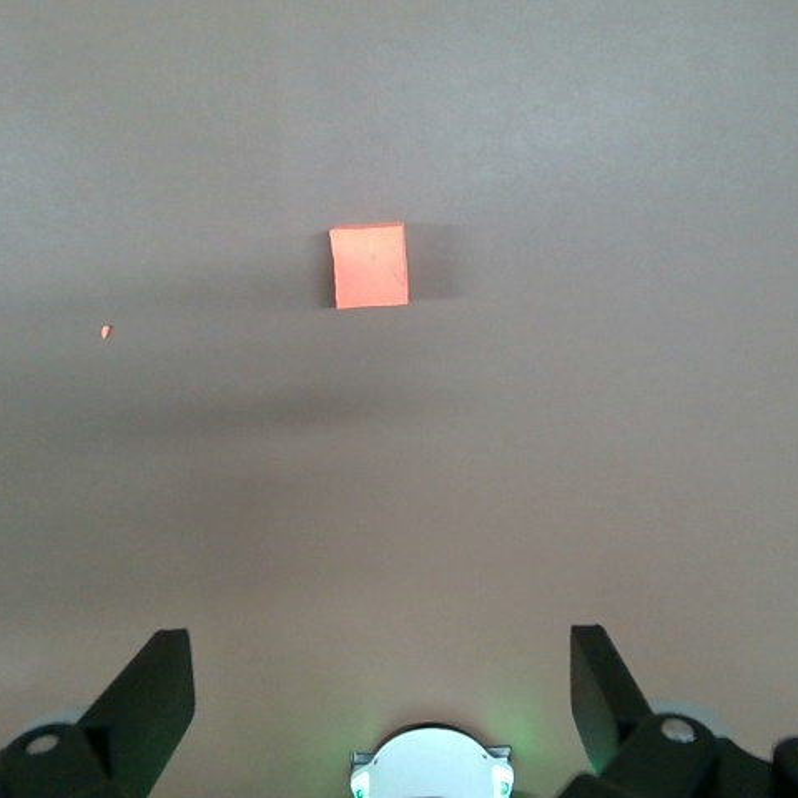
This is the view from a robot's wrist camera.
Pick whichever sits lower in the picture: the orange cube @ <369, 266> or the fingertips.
the fingertips
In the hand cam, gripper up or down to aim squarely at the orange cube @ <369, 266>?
up
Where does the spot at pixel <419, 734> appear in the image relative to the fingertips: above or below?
below
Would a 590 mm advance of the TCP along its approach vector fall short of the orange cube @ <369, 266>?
no
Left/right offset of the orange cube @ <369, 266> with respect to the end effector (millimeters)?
left: 29
